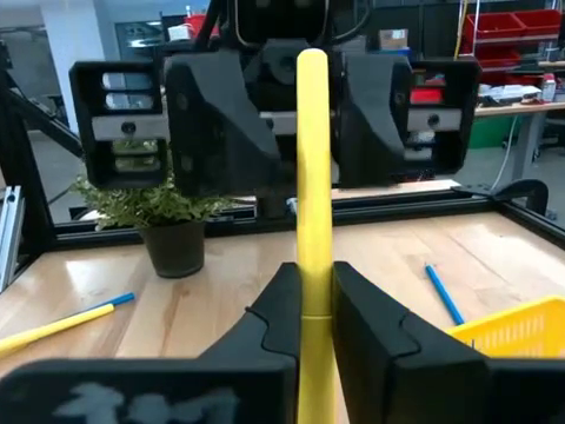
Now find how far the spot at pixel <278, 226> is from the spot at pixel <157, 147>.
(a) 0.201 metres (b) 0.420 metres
b
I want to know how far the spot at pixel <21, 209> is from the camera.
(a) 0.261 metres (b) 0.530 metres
b
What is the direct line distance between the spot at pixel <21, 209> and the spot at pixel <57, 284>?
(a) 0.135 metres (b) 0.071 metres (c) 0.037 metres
a
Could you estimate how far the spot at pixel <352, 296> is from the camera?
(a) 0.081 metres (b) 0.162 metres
a
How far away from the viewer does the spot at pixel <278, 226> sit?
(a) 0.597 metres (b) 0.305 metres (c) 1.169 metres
a
